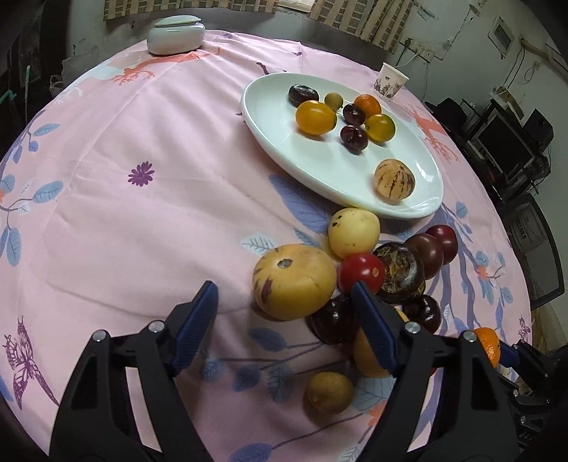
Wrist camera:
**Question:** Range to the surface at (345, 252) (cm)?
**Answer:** About 14 cm.

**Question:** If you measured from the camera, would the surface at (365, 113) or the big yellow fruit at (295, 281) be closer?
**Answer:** The big yellow fruit at (295, 281) is closer to the camera.

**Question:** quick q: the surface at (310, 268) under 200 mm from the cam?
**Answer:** yes

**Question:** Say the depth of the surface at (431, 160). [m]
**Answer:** Around 0.24 m.

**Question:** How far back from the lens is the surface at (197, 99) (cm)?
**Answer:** Close to 22 cm.

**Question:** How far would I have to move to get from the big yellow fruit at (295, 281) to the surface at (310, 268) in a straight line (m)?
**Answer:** 0.01 m or so.

